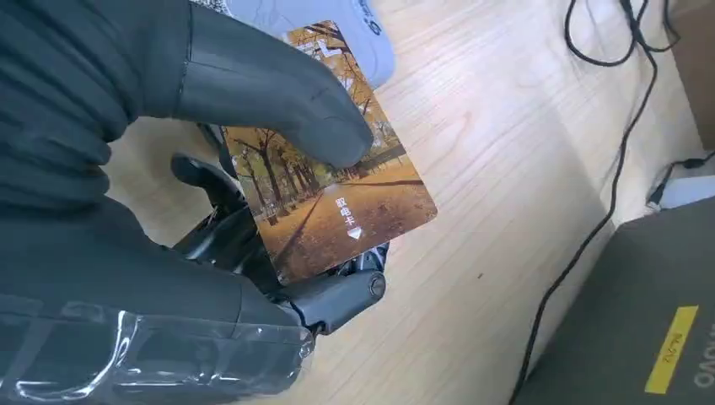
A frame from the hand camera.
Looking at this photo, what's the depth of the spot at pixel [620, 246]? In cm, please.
Depth: 32.4cm.
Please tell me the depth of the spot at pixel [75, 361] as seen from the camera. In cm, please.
6.0cm from the camera.
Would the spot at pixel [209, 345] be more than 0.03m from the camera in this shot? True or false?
True.
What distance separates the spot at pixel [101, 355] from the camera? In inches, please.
I'd say 2.4in.
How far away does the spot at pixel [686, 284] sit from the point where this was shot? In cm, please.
Approximately 23.6cm.
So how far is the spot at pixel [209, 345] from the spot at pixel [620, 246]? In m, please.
0.363m
